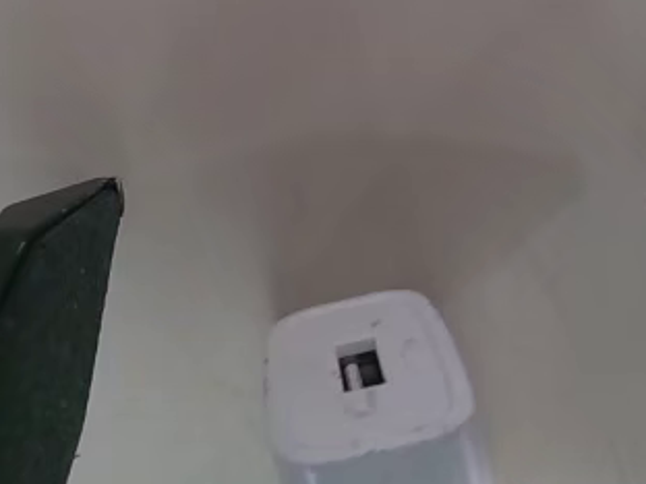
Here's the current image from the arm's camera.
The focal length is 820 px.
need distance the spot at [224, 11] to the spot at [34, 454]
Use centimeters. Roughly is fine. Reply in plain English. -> The distance of the spot at [224, 11] from the spot at [34, 454] is about 6 centimeters.
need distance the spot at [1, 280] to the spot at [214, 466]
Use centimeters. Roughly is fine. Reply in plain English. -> The distance of the spot at [1, 280] from the spot at [214, 466] is about 6 centimeters.
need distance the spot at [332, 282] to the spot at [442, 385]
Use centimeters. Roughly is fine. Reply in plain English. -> The distance of the spot at [332, 282] from the spot at [442, 385] is about 2 centimeters.
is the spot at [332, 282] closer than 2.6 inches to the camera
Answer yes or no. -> No
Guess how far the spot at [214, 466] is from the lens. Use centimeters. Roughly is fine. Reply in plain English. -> Measured from the camera, the spot at [214, 466] is 12 centimeters away.
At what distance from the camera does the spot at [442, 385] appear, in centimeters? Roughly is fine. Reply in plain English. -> From the lens, the spot at [442, 385] is about 10 centimeters away.
